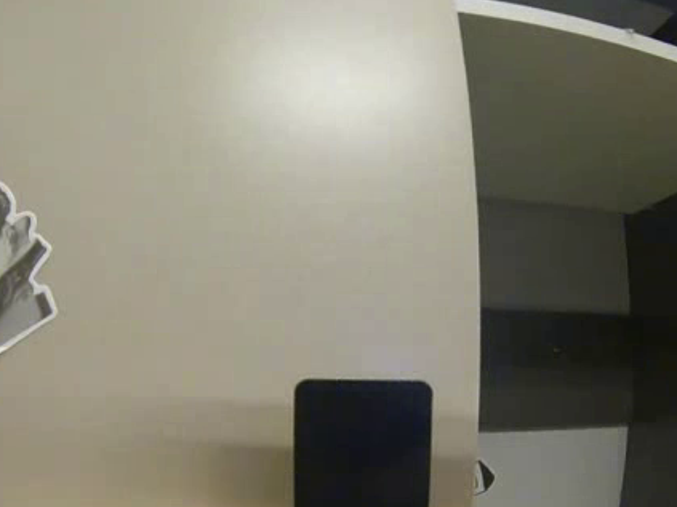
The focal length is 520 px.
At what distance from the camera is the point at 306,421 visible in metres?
0.10

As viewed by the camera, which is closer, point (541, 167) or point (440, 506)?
point (440, 506)

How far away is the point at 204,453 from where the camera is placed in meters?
0.12

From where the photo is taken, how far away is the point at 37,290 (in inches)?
5.25

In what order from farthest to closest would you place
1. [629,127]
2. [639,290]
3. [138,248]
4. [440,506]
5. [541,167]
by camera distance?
[639,290], [541,167], [629,127], [138,248], [440,506]

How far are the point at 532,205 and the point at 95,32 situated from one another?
406 mm

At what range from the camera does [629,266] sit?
44.8 centimetres

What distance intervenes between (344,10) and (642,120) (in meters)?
0.20

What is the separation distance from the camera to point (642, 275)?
42.3cm

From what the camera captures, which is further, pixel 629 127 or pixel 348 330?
pixel 629 127

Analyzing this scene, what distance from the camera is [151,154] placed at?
0.15 m

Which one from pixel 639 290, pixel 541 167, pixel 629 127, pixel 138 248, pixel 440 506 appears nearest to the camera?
pixel 440 506

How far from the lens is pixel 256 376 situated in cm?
12.8

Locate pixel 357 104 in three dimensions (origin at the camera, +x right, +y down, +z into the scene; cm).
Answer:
(0.5, -5.2, 15.1)

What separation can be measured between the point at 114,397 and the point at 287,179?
83mm

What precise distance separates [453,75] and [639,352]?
0.39 metres

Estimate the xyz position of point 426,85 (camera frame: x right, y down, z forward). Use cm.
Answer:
(2.7, -6.2, 15.4)

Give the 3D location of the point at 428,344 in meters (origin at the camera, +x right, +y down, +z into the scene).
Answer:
(0.024, 0.027, 0.130)

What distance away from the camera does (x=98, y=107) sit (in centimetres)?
15.1

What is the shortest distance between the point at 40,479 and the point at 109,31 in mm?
174

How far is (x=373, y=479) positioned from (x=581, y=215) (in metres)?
0.45

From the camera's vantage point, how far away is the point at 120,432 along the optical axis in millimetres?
123

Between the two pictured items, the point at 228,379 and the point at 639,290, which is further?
the point at 639,290
